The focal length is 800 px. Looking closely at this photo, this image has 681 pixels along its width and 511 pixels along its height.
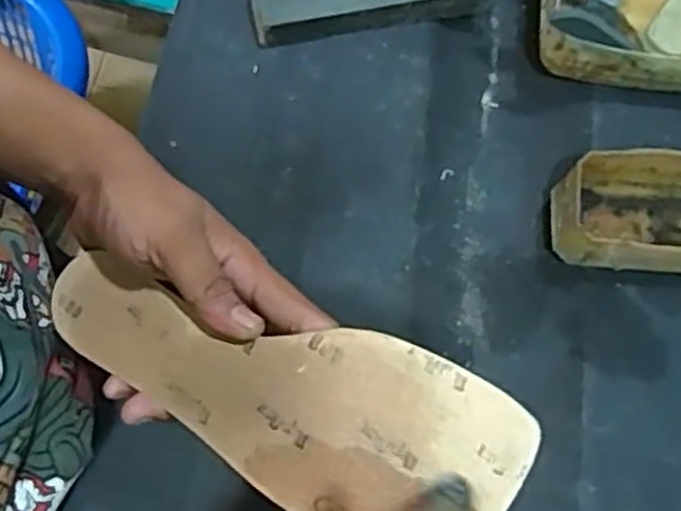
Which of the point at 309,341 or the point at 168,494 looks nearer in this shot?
the point at 309,341

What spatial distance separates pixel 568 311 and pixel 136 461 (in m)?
0.341

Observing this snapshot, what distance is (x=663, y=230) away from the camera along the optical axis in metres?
0.623

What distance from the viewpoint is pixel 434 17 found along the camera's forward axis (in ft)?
2.229

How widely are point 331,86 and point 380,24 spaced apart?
7.2 centimetres

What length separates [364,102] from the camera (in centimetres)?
65.9

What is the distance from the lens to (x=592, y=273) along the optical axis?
24.77 inches

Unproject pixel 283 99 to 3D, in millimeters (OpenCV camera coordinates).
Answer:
(-47, -129, 654)

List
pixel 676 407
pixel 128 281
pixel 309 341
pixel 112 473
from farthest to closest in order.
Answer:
pixel 676 407 → pixel 112 473 → pixel 128 281 → pixel 309 341

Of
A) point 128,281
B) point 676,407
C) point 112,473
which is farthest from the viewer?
point 676,407

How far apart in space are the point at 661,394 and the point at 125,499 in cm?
39.0

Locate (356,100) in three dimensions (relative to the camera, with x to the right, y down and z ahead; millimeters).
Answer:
(13, -128, 659)

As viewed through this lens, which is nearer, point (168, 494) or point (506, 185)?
point (168, 494)

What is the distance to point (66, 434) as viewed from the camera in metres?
0.418

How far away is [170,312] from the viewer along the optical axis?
0.383 m

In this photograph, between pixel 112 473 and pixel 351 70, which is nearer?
pixel 112 473

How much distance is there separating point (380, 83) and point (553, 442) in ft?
1.021

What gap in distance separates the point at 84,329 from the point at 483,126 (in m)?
0.423

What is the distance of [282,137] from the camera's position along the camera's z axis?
25.44 inches

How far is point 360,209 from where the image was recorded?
632 mm

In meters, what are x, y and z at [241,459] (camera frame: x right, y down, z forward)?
(-0.045, 0.092, 0.358)

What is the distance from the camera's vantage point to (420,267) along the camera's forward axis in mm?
635

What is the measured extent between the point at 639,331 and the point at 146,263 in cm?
40.1
